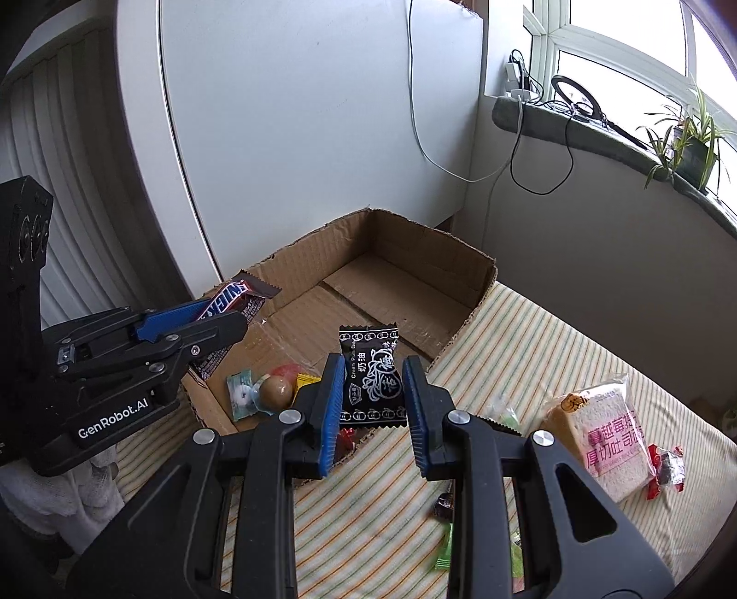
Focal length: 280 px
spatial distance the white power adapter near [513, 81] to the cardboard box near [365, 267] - 64.4 cm
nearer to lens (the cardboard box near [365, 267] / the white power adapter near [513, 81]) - the cardboard box
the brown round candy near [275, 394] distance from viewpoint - 19.1 cm
